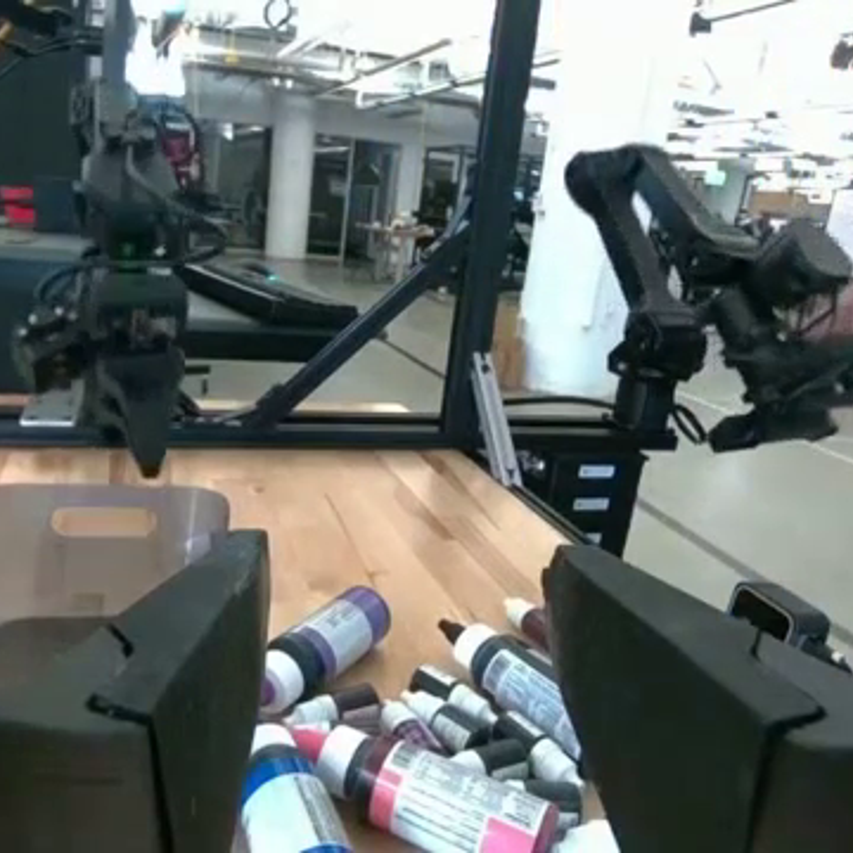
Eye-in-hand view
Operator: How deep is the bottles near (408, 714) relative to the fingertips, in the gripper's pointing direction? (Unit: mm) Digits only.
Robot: 190
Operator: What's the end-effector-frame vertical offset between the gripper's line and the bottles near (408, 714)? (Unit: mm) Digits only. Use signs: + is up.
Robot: -186
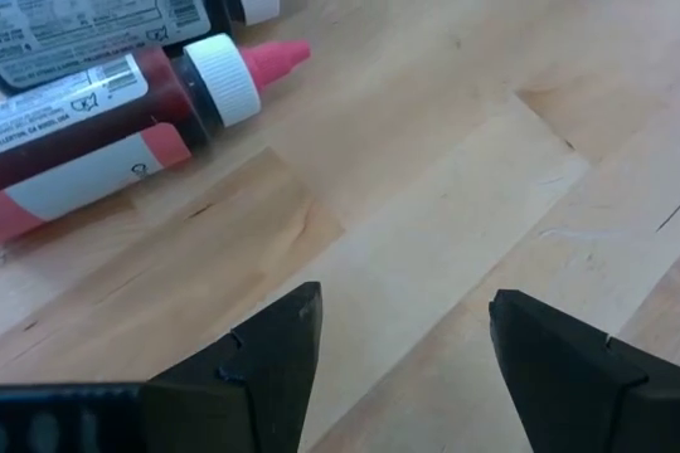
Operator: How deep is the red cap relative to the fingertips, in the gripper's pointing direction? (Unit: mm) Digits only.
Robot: 52
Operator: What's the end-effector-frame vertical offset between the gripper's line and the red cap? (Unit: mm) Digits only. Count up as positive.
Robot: 63
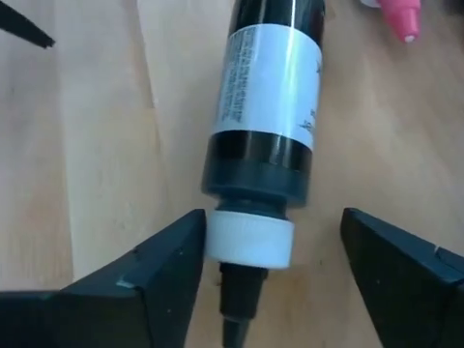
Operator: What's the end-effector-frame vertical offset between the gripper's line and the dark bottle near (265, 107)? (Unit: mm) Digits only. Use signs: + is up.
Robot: 42
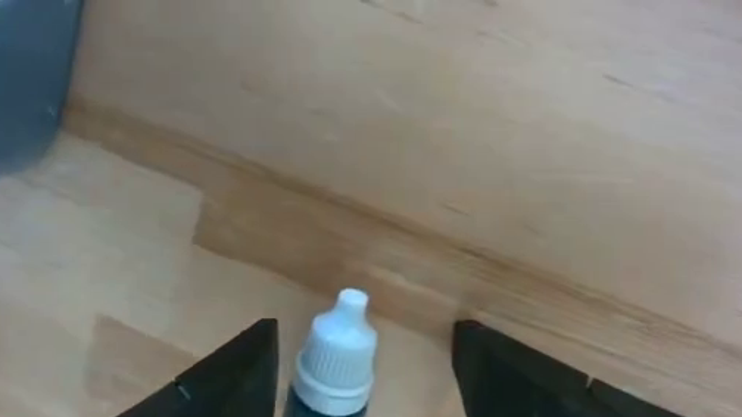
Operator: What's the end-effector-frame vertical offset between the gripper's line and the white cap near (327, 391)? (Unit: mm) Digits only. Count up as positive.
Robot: -1
